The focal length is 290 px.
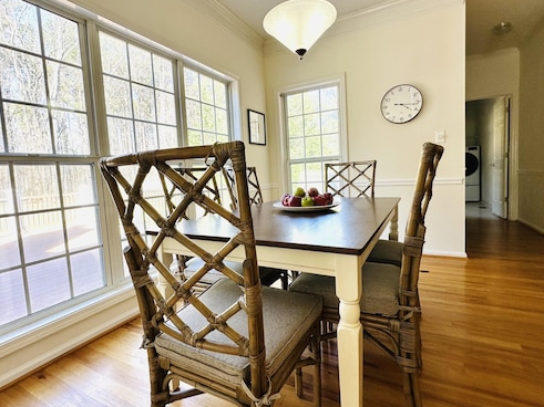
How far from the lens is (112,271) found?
6.41 feet

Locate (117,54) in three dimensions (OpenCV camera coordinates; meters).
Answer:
(-1.12, -1.08, 2.02)

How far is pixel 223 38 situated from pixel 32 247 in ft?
8.63

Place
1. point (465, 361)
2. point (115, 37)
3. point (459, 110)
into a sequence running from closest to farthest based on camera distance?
point (465, 361)
point (115, 37)
point (459, 110)

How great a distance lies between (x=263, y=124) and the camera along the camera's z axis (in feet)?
12.5

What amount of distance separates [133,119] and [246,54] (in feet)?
6.27

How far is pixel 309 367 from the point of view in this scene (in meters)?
1.54

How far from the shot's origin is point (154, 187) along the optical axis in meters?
2.34

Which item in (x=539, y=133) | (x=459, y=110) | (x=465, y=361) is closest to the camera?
(x=465, y=361)

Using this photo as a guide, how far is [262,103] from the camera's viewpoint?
3812mm

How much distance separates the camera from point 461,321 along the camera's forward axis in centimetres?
188

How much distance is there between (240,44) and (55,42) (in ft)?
7.01

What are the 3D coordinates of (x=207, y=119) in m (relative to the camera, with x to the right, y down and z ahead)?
(-0.68, -0.88, 3.00)

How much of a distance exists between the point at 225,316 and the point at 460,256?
3.14 m

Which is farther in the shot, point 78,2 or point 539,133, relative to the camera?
point 539,133

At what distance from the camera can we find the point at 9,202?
4.72ft

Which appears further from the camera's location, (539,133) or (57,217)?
(539,133)

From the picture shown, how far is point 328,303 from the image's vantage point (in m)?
1.17

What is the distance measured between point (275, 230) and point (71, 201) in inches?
54.8

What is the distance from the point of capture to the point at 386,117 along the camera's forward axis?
10.7 ft

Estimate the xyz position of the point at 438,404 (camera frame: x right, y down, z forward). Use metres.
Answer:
(0.68, 0.82, 1.26)

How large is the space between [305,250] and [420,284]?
1.92m

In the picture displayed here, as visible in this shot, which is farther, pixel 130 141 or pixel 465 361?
pixel 130 141
